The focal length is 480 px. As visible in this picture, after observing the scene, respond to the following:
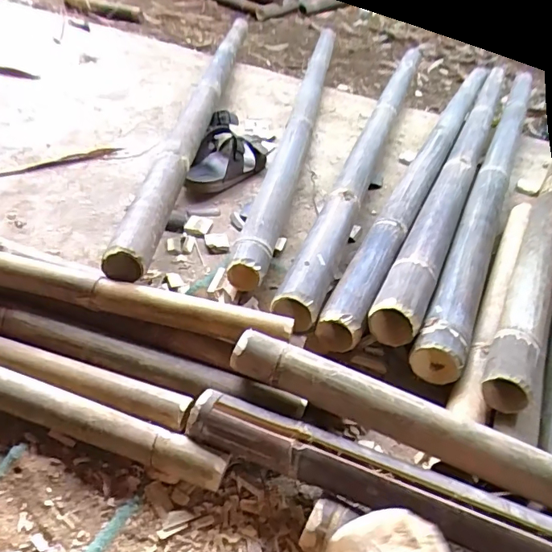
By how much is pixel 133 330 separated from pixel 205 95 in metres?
0.669

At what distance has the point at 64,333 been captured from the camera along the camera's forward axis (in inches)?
23.79

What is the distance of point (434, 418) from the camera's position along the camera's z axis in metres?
0.501

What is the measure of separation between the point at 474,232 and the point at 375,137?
368 mm

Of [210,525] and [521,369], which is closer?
[210,525]

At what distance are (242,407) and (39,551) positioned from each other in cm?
23.8

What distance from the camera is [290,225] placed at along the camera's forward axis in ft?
2.955

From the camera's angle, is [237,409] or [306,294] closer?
[237,409]

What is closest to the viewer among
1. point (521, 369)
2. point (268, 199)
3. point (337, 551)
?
point (337, 551)

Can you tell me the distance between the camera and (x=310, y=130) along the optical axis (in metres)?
1.151

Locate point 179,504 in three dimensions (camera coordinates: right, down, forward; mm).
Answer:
(-104, 244, 516)

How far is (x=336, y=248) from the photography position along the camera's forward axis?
30.25 inches

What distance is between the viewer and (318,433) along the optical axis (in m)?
0.515

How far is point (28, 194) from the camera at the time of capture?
0.881 metres

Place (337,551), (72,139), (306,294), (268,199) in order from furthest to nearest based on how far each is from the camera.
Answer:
(72,139)
(268,199)
(306,294)
(337,551)

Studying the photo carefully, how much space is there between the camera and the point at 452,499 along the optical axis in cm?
46.8

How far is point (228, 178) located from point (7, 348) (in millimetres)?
525

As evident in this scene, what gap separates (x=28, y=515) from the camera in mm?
492

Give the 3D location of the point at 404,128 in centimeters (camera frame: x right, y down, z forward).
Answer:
(34.2, -39.3, 128.5)

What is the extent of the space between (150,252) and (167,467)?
0.287 metres

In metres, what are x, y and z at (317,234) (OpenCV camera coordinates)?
(0.066, -0.066, 0.769)

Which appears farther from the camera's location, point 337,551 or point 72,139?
point 72,139

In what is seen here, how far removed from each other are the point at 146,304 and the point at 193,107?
0.604 meters
